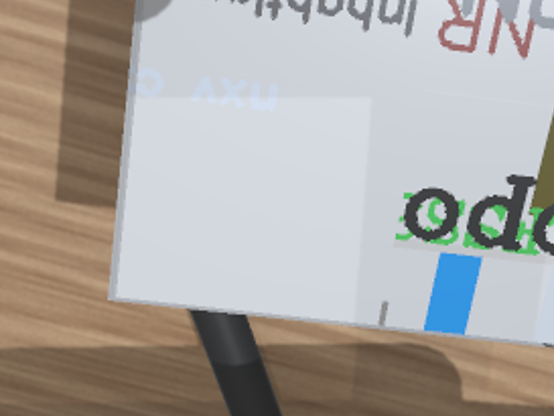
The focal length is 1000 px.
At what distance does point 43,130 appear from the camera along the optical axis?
128 millimetres

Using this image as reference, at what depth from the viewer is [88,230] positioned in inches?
5.24

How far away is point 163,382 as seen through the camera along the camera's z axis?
0.142 meters

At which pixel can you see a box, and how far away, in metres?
(510, 74), 0.091 metres

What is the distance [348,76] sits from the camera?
9.0 centimetres

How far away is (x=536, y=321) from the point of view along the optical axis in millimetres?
100
